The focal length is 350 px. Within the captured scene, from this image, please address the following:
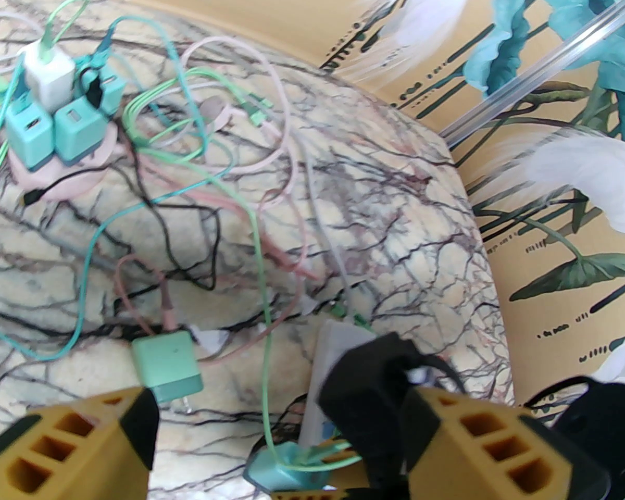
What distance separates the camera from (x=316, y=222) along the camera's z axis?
0.390 m

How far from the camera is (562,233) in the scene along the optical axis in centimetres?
58.9

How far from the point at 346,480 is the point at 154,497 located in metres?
0.140

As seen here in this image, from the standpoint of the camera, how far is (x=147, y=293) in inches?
9.66

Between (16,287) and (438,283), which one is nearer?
(16,287)

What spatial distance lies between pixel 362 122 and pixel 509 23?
1.344 feet

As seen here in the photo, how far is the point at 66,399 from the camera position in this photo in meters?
0.175

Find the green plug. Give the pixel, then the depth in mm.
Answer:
(166, 364), 205 mm

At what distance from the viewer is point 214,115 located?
0.320 meters

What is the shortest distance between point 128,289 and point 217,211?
114mm

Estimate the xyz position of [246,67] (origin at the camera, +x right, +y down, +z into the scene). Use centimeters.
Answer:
(-8.7, -25.1, 42.6)

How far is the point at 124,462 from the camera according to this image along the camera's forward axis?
0.211 ft

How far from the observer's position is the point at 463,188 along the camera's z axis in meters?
0.735

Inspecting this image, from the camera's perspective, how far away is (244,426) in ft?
0.824

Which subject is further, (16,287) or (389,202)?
(389,202)

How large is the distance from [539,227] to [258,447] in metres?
0.699

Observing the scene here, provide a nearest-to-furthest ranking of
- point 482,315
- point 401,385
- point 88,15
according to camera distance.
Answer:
point 401,385, point 88,15, point 482,315

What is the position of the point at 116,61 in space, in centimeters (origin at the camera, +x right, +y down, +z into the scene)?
(-21.5, -21.1, 29.7)
